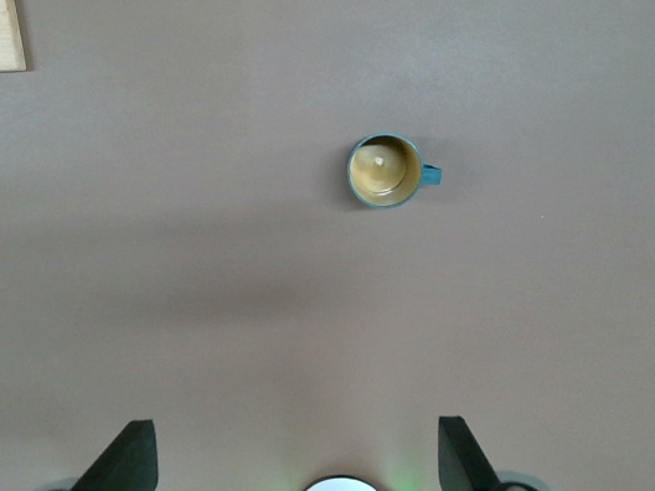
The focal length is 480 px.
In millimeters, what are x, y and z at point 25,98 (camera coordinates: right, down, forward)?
(-385, -188, 611)

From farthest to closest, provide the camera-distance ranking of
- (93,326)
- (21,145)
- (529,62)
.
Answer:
1. (93,326)
2. (21,145)
3. (529,62)

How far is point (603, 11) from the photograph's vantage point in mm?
559

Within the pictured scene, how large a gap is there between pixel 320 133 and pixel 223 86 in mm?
133

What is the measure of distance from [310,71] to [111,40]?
0.249m

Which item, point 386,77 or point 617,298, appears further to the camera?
point 617,298

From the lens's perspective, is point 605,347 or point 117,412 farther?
point 117,412

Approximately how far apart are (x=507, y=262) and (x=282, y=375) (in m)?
0.350

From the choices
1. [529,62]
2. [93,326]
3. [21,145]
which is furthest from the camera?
[93,326]

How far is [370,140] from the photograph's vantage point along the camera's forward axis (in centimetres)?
59.6

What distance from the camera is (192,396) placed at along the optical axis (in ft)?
2.301

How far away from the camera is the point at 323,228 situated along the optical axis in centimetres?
63.4

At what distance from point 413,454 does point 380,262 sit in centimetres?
30.3

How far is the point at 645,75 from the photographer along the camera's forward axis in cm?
57.3

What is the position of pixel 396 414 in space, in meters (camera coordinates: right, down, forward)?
(0.100, 0.247, 0.694)

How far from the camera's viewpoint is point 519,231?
2.047 feet

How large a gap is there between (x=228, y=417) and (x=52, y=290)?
12.17 inches

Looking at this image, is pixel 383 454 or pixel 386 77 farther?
pixel 383 454

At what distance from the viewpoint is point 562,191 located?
61.0cm

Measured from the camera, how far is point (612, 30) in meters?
0.563

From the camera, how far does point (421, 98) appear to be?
591 millimetres

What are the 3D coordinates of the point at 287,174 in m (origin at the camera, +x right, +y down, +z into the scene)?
(-0.052, -0.092, 0.620)

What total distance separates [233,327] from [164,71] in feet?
1.142
